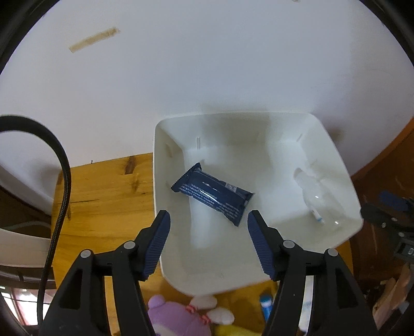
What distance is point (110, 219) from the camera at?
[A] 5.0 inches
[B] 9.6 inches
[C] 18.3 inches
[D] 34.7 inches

B

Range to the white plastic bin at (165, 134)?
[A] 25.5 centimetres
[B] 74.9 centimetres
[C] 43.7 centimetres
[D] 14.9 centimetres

A

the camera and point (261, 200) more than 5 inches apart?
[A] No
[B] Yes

B

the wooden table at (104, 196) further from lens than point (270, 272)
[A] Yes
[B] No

A

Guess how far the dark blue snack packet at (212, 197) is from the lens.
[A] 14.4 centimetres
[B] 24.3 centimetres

B

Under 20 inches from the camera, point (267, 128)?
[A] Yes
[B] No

A

